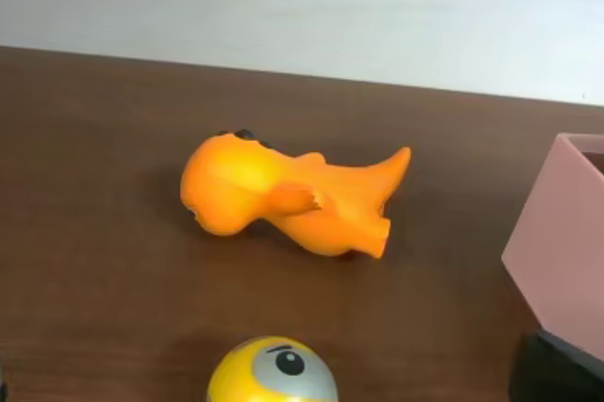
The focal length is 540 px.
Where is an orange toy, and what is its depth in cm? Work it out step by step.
Pixel: (320, 201)
Endpoints: (183, 181), (384, 203)
Size in the image = sqrt((384 - 183)**2 + (203 - 181)**2) = 202 px
Physical size ~ 12.8 cm
Distance from the camera = focal length * physical size / size in the image = 540 * 12.8 / 202 = 34.2 cm
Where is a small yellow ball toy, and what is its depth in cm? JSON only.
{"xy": [272, 387], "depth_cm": 21.3}
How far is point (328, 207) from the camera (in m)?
0.327
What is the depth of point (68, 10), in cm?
59.0
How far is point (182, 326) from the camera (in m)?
0.305
